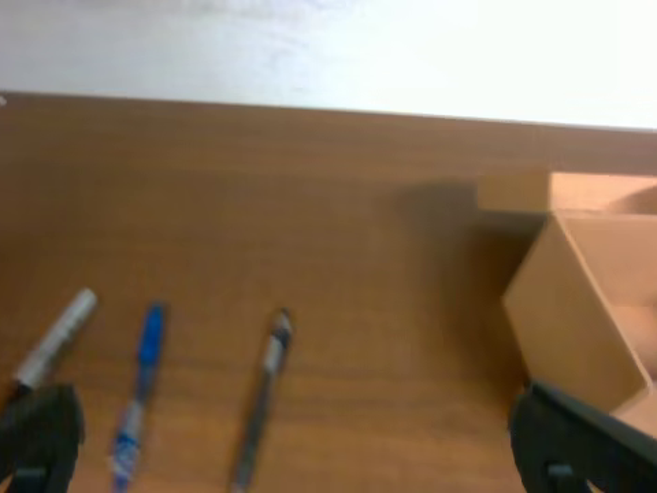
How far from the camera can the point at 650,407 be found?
0.789 feet

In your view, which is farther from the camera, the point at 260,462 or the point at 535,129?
the point at 535,129

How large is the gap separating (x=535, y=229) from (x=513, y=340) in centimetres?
14.5

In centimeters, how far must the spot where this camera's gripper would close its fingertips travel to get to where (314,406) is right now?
23.3

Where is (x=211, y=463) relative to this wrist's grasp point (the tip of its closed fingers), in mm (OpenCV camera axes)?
(-70, 107, 187)

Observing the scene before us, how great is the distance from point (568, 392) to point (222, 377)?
23.7 centimetres

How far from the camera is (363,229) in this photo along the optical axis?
44.3cm

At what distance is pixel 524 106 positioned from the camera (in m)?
0.592

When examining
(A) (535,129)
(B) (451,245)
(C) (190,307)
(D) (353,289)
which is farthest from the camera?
(A) (535,129)

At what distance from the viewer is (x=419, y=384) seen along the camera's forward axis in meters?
0.332

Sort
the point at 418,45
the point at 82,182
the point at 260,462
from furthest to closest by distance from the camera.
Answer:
the point at 418,45 > the point at 82,182 > the point at 260,462

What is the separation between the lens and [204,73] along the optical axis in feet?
1.858

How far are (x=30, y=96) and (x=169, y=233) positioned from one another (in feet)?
1.179

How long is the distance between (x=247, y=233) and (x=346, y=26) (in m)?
0.282

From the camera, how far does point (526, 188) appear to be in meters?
0.363

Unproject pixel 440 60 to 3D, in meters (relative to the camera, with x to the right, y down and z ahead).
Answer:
(0.135, -0.227, 0.550)

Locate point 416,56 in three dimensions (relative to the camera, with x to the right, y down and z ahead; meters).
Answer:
(0.107, -0.231, 0.548)

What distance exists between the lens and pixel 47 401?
0.080m

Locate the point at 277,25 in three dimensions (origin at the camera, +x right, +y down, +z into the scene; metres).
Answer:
(-0.061, -0.262, 0.522)

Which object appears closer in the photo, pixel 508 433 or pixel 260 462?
pixel 260 462

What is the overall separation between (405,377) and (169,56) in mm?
479

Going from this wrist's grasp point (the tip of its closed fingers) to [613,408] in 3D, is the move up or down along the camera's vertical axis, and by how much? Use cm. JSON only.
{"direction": "down", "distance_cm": 5.6}

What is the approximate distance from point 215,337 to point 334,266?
4.89 inches

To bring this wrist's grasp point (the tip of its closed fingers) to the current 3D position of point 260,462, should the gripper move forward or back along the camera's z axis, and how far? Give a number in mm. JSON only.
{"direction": "forward", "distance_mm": 191}

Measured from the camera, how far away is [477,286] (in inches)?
15.80

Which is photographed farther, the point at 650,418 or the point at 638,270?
the point at 638,270

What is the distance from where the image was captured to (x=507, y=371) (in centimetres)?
34.5
